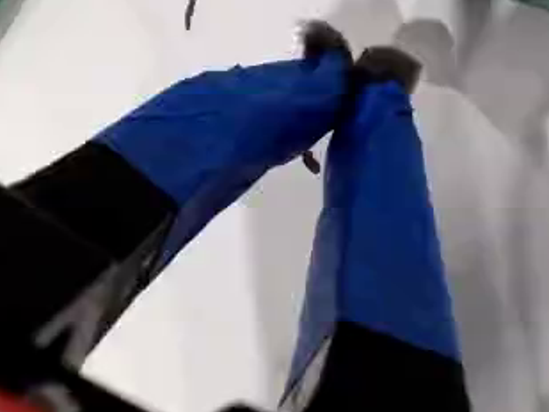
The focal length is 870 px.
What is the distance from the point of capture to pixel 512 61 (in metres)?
0.16

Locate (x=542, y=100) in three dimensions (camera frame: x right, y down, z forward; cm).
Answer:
(5.1, -2.0, 16.2)

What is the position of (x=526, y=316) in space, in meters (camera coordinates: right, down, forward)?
(0.051, 0.022, 0.174)

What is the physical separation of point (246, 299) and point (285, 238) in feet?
0.06

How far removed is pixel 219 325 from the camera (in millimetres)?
213

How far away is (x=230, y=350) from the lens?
21.3cm

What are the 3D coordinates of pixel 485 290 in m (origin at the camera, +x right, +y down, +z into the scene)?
(0.043, 0.017, 0.177)

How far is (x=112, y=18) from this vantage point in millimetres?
209

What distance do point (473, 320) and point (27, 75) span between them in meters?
0.13

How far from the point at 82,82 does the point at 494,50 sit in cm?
10.4

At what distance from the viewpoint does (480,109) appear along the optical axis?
16.9 cm

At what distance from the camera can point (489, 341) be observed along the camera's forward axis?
180 millimetres

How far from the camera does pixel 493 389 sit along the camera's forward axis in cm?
18.2

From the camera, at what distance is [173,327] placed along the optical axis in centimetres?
22.0

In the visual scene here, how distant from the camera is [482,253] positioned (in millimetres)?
176
